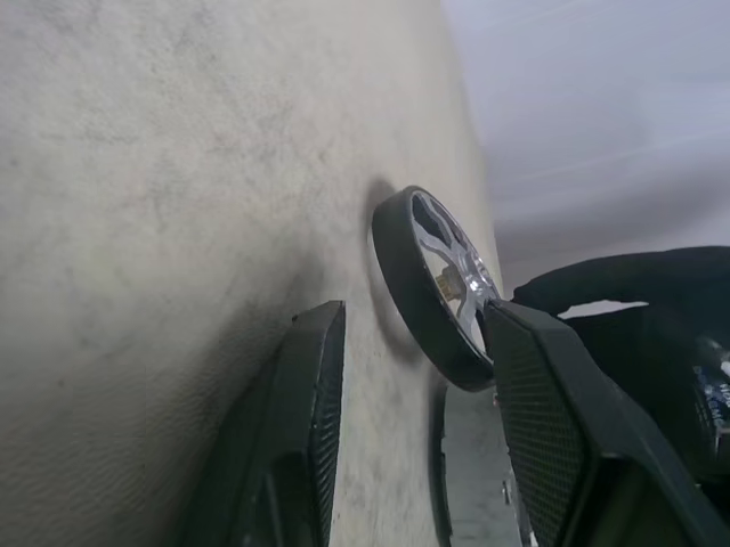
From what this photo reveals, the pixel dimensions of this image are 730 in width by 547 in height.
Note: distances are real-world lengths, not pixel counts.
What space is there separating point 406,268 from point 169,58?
3.61 inches

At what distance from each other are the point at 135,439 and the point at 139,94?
0.052 m

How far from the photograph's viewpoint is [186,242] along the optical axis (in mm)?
73

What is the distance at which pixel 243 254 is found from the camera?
0.278 ft

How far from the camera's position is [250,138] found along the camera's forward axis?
0.096 m

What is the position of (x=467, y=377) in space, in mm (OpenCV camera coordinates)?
(34, 32, 151)

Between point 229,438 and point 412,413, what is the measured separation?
0.313 feet

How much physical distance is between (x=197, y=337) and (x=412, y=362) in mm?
103

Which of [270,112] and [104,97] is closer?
[104,97]

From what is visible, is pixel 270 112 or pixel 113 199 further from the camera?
pixel 270 112

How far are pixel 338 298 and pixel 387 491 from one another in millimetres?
55

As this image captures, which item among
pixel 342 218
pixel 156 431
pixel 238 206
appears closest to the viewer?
pixel 156 431

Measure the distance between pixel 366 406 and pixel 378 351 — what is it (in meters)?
0.019

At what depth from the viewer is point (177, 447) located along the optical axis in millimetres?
64

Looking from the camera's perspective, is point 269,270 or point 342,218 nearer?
point 269,270

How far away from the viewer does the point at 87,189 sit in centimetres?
6.0

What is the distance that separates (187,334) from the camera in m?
0.069

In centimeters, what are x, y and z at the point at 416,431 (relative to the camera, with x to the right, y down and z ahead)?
(1.8, 5.1, 15.4)

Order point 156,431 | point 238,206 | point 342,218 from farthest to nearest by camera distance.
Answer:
point 342,218 → point 238,206 → point 156,431

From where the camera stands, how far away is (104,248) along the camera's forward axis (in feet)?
0.198

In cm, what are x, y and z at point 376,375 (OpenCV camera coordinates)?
(0.3, 2.7, 13.1)

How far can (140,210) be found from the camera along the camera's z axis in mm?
67

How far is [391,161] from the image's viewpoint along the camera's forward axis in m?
0.189
